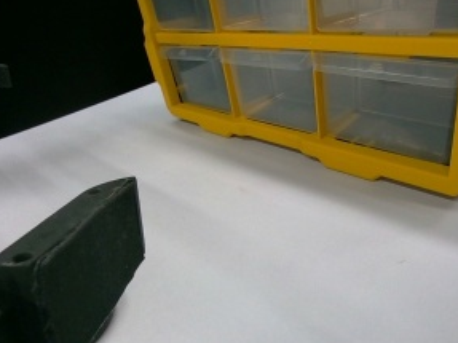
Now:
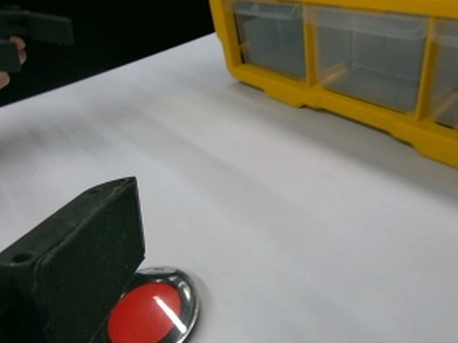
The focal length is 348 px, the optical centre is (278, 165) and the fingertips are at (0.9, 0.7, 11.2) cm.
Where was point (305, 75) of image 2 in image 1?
[230, 108]
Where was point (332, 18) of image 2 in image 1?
[244, 57]
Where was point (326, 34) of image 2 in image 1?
[244, 71]
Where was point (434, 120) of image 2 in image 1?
[334, 136]
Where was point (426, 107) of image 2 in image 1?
[324, 126]
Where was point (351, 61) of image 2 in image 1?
[274, 94]
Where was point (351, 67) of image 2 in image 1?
[274, 99]
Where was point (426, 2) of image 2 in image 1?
[306, 39]
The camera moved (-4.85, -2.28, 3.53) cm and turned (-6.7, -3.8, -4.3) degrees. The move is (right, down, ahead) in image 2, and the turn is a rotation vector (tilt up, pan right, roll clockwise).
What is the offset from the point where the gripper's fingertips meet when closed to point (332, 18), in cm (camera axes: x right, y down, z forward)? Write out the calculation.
Match in image 1: (244, 57)
Lens distortion: small
With the camera's turn undone = (244, 57) rotated by (6.7, 3.8, 4.3) degrees = (276, 9)
Disparity in x = 276 - 332 = -56 px
Pixels from centre = 276 - 278 = -2 px
Depth = (focal length * move right - pixels from centre * move ahead) / disparity = (348 * (-4.85) - (-2) * 3.53) / (-56) = (-1687.8 - (-7.06)) / (-56) = -1680.74 / (-56) = 30.0 cm
Right of the camera = (x - centre x) * depth / focal length = (332 - 278) * 30.0 / 348 = 4.7 cm
Down from the camera = (y - centre y) * depth / focal length = (18 - 165) * 30.0 / 348 = -12.7 cm
From the fingertips = (right, down, depth) - fingertips = (4.7, -12.7, 30.0) - (0.9, 0.7, 11.2) = (3.8, -13.4, 18.8) cm
Between the fingers? no
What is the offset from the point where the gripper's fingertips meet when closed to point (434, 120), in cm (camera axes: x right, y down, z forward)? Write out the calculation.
Match in image 1: (334, 136)
Lens distortion: small
With the camera's turn undone = (334, 136) rotated by (6.7, 3.8, 4.3) degrees = (363, 99)
Disparity in x = 363 - 434 = -71 px
Pixels from centre = 363 - 278 = 85 px
Depth = (focal length * move right - pixels from centre * move ahead) / disparity = (348 * (-4.85) - 85 * 3.53) / (-71) = (-1687.8 - 300.05) / (-71) = -1987.85 / (-71) = 28.0 cm
Right of the camera = (x - centre x) * depth / focal length = (434 - 278) * 28.0 / 348 = 12.6 cm
Down from the camera = (y - centre y) * depth / focal length = (120 - 165) * 28.0 / 348 = -3.6 cm
From the fingertips = (right, down, depth) - fingertips = (12.6, -3.6, 28.0) - (0.9, 0.7, 11.2) = (11.7, -4.3, 16.8) cm
Between the fingers? no
